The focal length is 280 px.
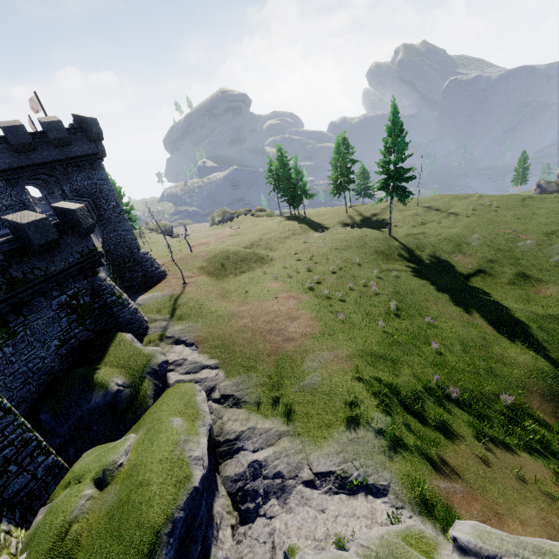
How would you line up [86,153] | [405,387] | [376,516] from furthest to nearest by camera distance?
1. [86,153]
2. [405,387]
3. [376,516]

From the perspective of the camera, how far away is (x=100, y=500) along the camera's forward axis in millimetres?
10016

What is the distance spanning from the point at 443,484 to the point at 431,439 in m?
2.23

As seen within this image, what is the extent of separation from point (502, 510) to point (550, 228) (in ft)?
112

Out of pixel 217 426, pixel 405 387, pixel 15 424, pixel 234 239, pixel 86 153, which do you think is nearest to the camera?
pixel 15 424

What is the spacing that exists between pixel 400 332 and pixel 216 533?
15.6m

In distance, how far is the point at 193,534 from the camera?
918cm

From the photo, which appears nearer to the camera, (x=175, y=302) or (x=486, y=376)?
(x=486, y=376)

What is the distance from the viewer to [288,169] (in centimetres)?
5053

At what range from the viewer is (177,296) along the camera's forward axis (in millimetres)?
25281

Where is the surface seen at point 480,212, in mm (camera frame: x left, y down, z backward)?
(-28160, -9346, -39094)

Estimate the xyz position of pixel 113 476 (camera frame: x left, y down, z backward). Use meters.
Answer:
(6.35, 7.56, -10.73)

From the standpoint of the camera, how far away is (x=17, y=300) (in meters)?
15.0

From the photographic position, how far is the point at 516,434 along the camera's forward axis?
13.6m

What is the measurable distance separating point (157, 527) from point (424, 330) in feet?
63.0

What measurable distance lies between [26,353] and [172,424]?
1003cm

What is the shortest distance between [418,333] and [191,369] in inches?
631

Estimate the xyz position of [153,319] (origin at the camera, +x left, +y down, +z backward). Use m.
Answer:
(10.24, 3.22, -22.67)

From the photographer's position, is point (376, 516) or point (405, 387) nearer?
point (376, 516)

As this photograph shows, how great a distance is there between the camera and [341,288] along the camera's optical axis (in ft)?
84.7

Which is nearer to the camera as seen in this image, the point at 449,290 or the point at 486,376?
the point at 486,376

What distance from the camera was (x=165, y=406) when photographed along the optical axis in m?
14.7

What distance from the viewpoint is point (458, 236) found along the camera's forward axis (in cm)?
3416
